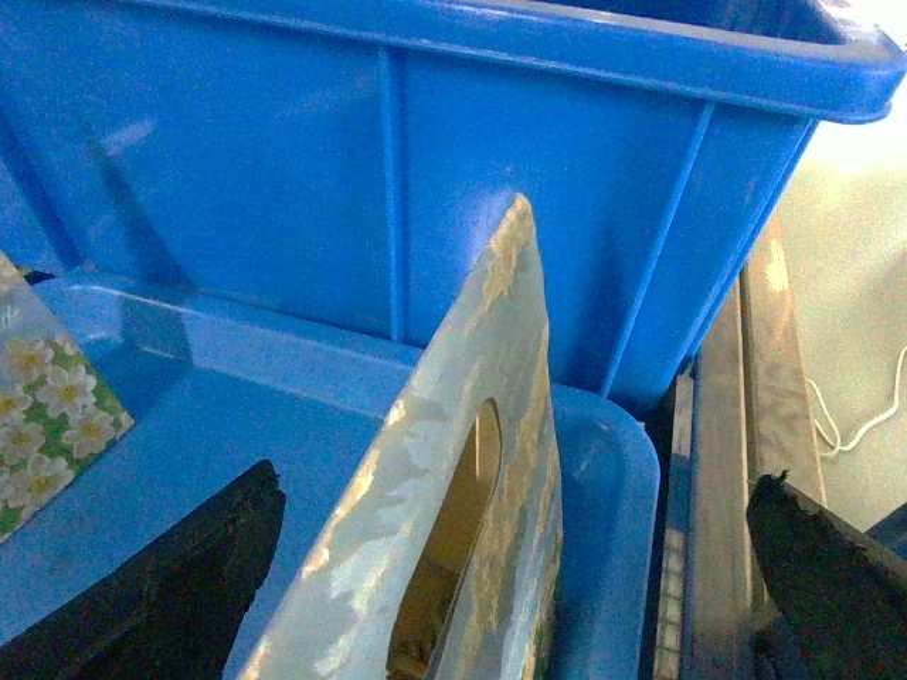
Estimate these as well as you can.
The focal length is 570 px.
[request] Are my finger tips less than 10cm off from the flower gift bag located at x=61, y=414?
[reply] no
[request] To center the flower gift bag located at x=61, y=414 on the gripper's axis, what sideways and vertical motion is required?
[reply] left: 17.4cm, down: 6.7cm
